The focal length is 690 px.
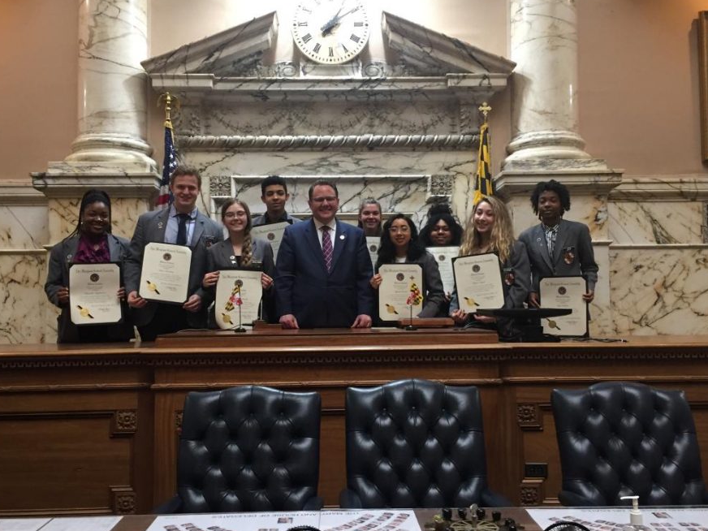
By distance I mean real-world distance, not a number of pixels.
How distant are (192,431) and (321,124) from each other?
15.9 feet

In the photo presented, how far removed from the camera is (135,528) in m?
2.03

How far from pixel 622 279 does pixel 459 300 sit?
311 centimetres

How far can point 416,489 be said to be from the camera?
2655mm

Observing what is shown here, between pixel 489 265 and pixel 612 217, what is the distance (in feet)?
10.5

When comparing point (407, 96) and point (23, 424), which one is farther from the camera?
point (407, 96)

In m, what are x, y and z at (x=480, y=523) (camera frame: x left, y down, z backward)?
(-0.35, 0.71, -1.89)

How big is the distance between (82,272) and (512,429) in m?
2.68

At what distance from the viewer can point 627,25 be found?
7.23 m

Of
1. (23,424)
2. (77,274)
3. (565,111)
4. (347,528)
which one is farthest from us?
(565,111)

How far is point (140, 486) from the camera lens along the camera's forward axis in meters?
3.39

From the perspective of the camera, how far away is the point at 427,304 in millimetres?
4659

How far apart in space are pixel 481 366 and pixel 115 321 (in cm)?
224

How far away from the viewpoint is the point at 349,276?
4.50 m

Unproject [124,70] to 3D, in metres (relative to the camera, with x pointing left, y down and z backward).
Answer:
(2.24, -1.91, -6.74)

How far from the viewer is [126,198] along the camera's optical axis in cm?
648

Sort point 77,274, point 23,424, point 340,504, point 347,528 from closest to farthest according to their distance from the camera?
1. point 347,528
2. point 340,504
3. point 23,424
4. point 77,274

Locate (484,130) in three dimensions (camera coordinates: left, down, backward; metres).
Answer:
(-1.27, -1.32, -6.73)

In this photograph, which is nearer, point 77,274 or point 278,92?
point 77,274

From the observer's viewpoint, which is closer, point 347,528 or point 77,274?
point 347,528

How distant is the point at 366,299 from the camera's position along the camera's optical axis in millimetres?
4520

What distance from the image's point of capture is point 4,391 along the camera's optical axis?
3368 millimetres

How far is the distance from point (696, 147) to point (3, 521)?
7135 mm
